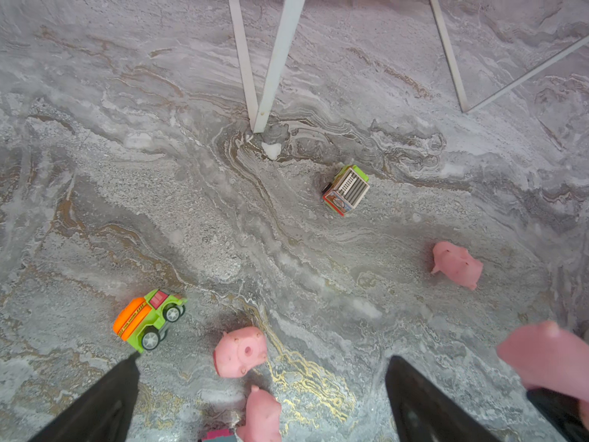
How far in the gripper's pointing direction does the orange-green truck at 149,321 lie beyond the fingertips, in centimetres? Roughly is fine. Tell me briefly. The axial distance from the jaws to the orange-green truck at 149,321 is 8 centimetres.
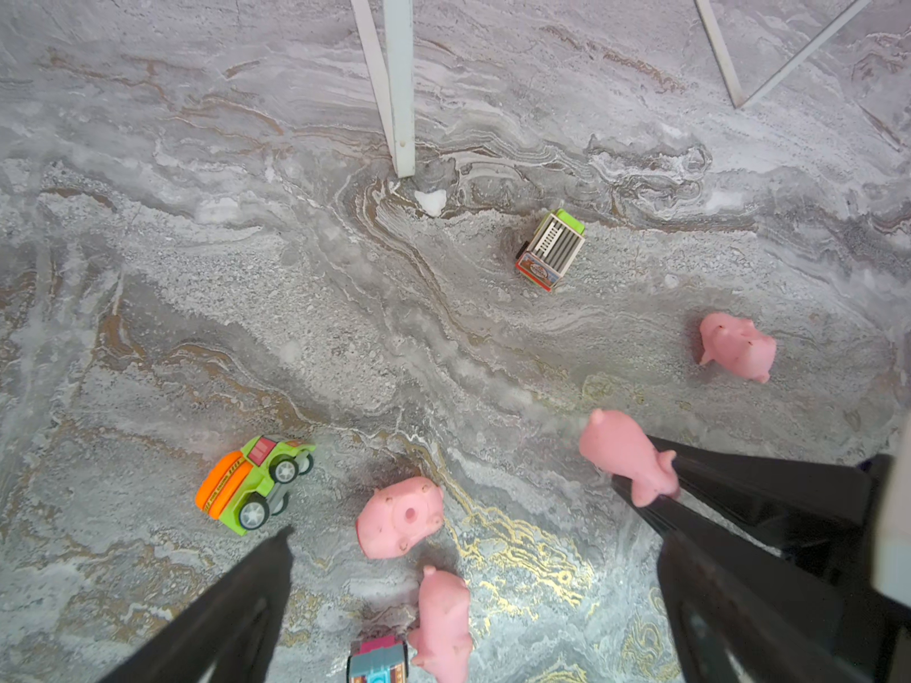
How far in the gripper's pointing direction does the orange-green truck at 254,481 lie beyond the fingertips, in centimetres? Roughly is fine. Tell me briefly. The axial distance from the jaws to the orange-green truck at 254,481 is 8 centimetres.
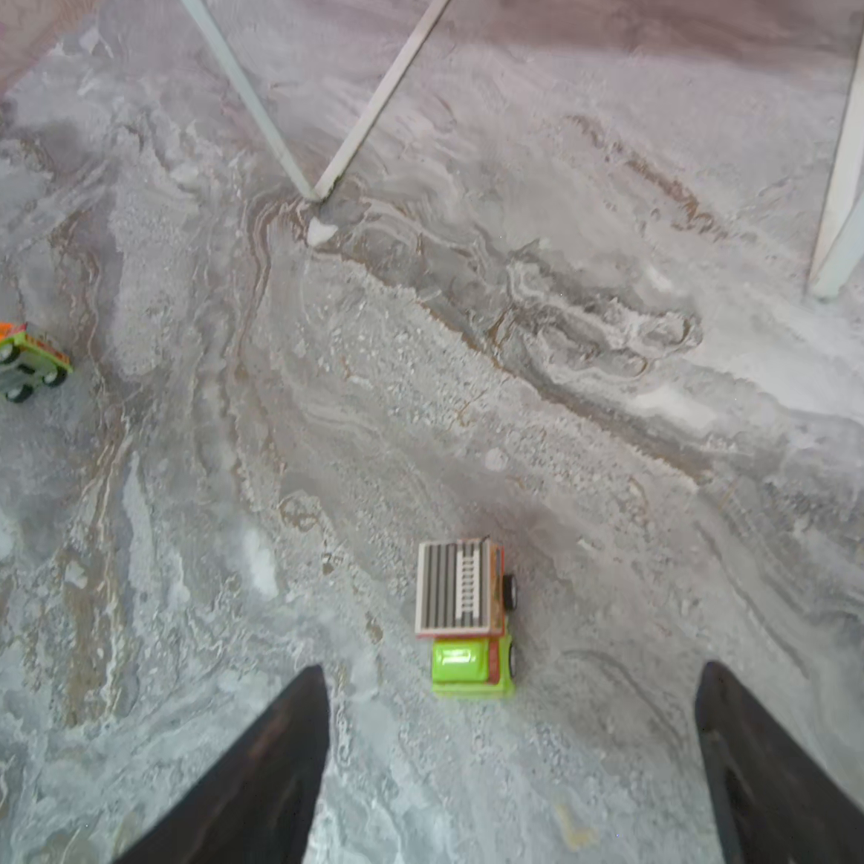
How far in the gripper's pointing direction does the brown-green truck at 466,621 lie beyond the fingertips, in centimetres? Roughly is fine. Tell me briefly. The axial distance from the jaws to the brown-green truck at 466,621 is 6 centimetres.
